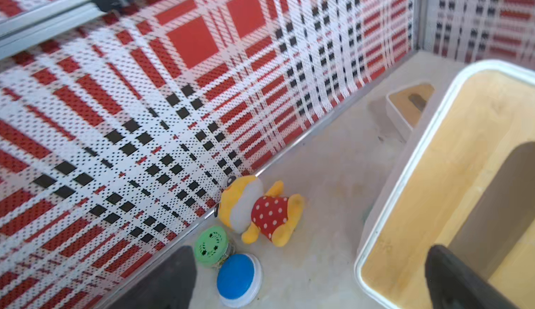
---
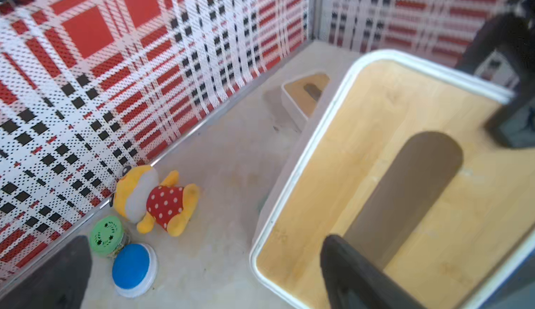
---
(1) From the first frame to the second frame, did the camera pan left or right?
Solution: right
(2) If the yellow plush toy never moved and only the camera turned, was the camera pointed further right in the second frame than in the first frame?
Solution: yes
